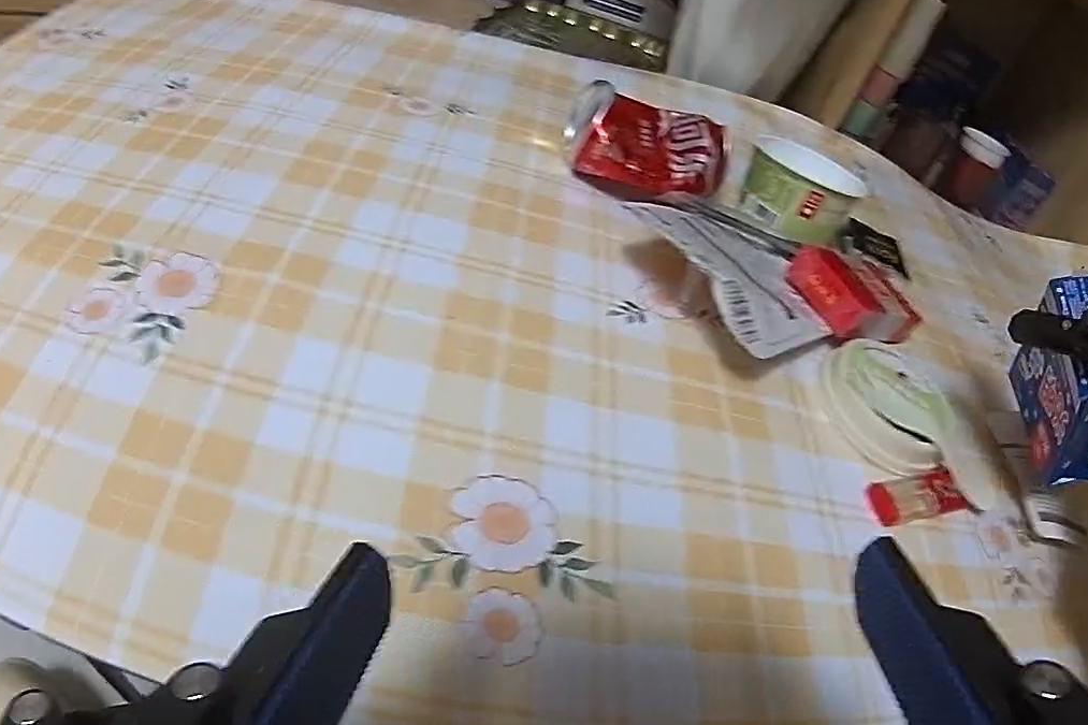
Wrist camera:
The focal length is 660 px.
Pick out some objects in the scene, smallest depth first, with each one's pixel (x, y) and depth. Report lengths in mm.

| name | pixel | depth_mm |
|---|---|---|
| red small box | [855, 298] | 356 |
| red soda can | [612, 136] | 381 |
| green paper cup | [792, 190] | 404 |

